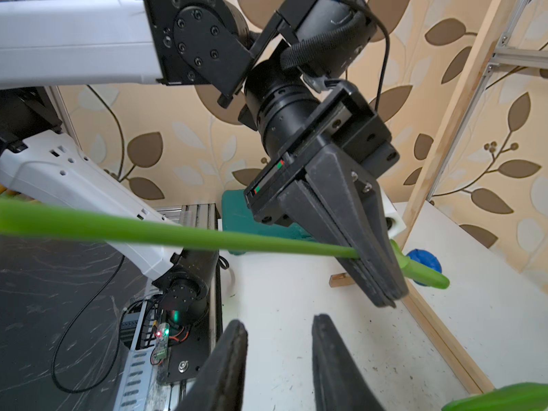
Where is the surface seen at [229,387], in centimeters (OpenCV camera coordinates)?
(-1.4, 5.5, 7.6)

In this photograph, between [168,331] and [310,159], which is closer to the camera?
[310,159]

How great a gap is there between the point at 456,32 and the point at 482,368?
685 mm

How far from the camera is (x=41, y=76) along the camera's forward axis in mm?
196

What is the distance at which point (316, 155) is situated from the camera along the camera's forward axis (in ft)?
0.426

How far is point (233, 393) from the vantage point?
0.080 m

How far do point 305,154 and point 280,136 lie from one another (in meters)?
0.036

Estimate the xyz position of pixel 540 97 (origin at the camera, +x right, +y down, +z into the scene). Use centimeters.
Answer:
(61.6, -23.4, 51.9)

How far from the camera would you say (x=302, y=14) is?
0.161 metres

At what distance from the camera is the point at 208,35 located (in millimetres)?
170

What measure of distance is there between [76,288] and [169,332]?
21.7 centimetres

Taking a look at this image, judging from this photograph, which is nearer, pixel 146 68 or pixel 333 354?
pixel 333 354

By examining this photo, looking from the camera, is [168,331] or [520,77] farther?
[520,77]

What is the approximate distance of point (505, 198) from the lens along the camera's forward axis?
0.598 m

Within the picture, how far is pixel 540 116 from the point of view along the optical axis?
0.521 metres

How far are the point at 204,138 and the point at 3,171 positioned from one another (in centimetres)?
37.3

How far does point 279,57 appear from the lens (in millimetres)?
177
